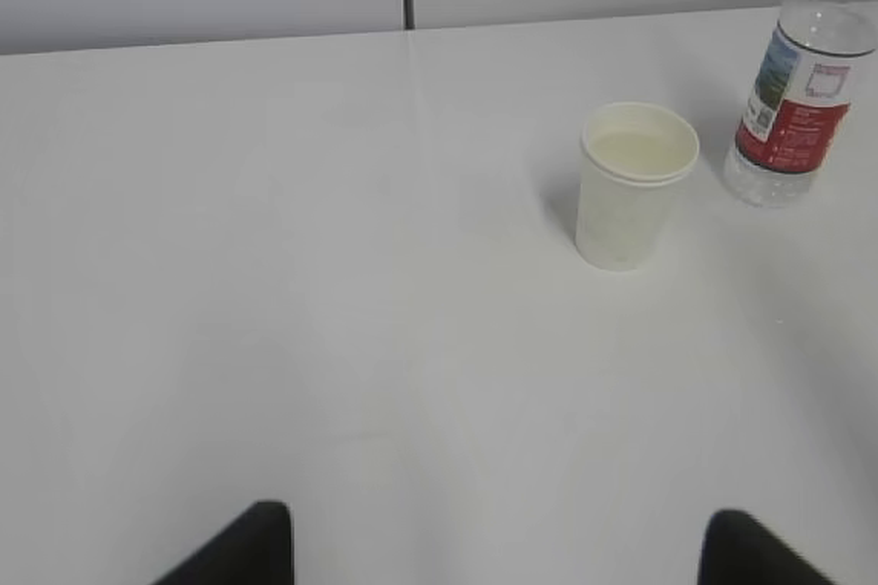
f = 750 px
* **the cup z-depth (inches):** 18.6
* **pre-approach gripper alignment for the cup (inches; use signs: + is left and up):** [-3.4, +0.7]
